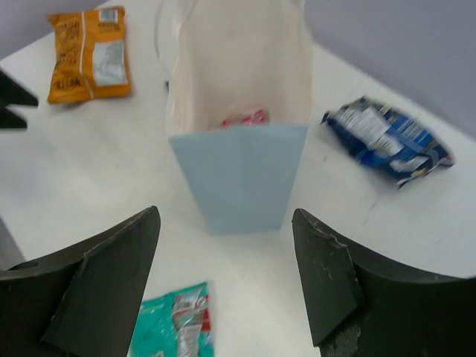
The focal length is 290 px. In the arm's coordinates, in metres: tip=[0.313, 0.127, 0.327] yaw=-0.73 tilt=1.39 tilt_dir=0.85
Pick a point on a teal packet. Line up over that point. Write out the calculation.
Teal packet: pixel (172, 325)
Going straight down, the gripper lands at: (243, 297)
Error right in the image ≈ -0.091 m
Error up in the image ≈ -0.040 m
Image right, in the arm's axes = (cos(yaw), sin(yaw)) = (cos(-0.73), sin(-0.73)) = (0.745, -0.667)
Image up, in the arm's axes = (-sin(yaw), cos(yaw)) = (0.667, 0.745)
Move = error right × image right + error up × image up = -0.091 × (0.745, -0.667) + (-0.040) × (0.667, 0.745) = (-0.094, 0.031) m
Goal = tip + move = (0.313, 0.127) + (-0.094, 0.031) = (0.219, 0.158) m
Length of the move = √((-0.094)² + 0.031²) = 0.099 m
Lined up before moving (within 0.02 m)? 0.099 ≥ 0.02, so no
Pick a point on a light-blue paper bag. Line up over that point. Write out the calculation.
Light-blue paper bag: pixel (243, 62)
Going straight down, the gripper lands at: (243, 297)
Error right in the image ≈ 0.004 m
Error up in the image ≈ 0.297 m
Image right, in the arm's axes = (cos(yaw), sin(yaw)) = (cos(-0.73), sin(-0.73)) = (0.745, -0.667)
Image up, in the arm's axes = (-sin(yaw), cos(yaw)) = (0.667, 0.745)
Move = error right × image right + error up × image up = 0.004 × (0.745, -0.667) + 0.297 × (0.667, 0.745) = (0.201, 0.219) m
Goal = tip + move = (0.313, 0.127) + (0.201, 0.219) = (0.514, 0.346) m
Length of the move = √(0.201² + 0.219²) = 0.297 m
Lined up before moving (within 0.02 m)? 0.297 ≥ 0.02, so no
